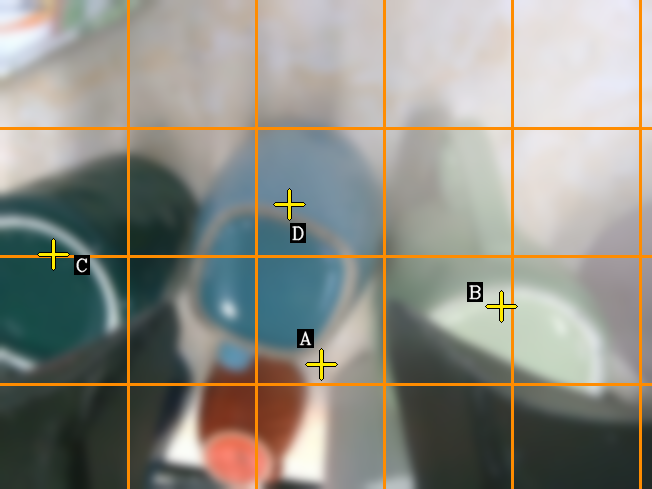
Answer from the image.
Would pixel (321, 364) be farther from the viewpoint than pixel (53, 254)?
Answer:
Yes.
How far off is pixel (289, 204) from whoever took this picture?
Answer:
Approx. 13.2 cm.
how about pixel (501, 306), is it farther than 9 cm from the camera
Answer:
Yes.
